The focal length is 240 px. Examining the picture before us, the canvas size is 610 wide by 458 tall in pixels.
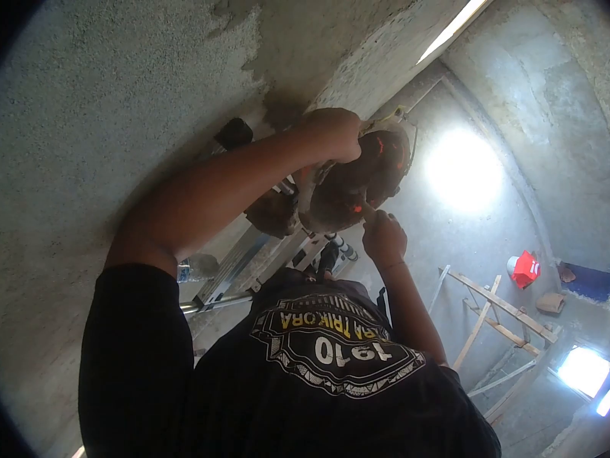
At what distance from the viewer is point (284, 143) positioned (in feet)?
0.88

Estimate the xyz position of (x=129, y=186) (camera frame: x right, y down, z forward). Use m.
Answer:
(-0.188, -0.045, 0.196)

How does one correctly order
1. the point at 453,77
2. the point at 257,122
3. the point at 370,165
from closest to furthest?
the point at 257,122
the point at 370,165
the point at 453,77

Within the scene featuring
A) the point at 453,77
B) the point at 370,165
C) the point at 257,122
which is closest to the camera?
the point at 257,122

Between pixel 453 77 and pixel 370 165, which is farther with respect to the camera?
pixel 453 77

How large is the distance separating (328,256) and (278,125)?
0.92 metres

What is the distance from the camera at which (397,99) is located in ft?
6.13

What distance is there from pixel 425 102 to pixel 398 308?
236.5cm

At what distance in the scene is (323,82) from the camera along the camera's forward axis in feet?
1.37

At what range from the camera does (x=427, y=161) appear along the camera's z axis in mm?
2098

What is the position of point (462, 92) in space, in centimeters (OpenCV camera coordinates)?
(166.8, -149.9, 178.2)

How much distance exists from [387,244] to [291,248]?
462mm

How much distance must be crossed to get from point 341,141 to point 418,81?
2279 mm

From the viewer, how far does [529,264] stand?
1.55m

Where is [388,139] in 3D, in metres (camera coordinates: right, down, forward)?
(0.191, -0.209, 0.496)

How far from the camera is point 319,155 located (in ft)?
0.92

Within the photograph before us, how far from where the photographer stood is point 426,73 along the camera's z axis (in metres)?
1.77

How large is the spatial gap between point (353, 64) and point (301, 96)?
174 mm

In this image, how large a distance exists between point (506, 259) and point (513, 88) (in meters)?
1.92

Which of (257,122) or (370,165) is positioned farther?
(370,165)

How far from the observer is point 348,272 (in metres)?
1.95

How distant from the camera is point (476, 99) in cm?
173.3
